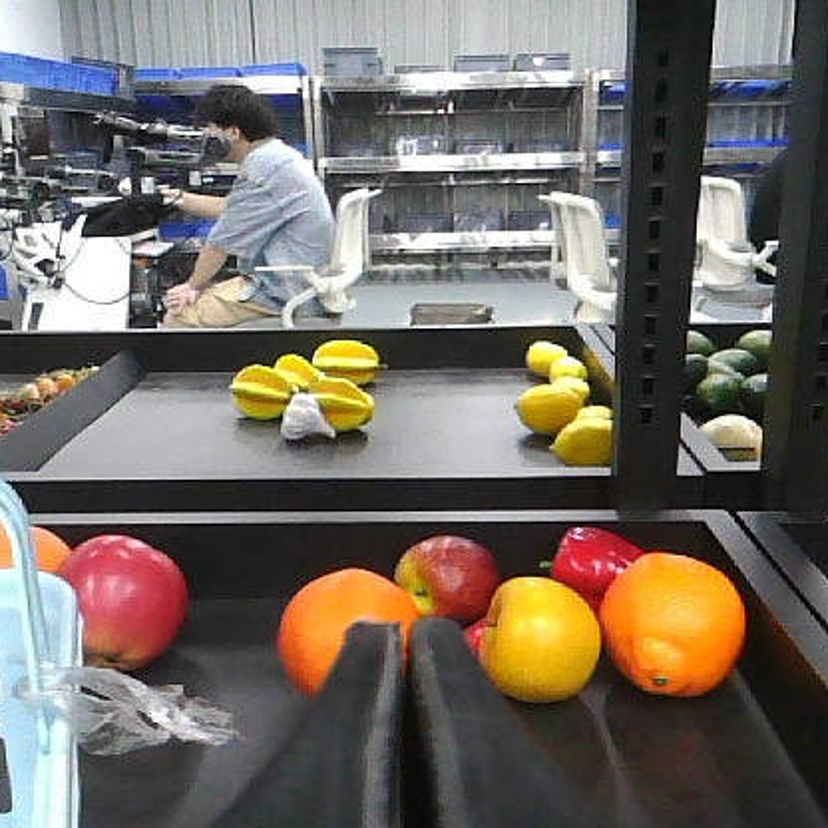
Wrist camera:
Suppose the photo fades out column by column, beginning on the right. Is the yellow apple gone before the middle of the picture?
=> Yes.
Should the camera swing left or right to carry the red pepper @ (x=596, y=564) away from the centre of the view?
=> Left.
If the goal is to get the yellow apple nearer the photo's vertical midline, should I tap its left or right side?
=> Right.
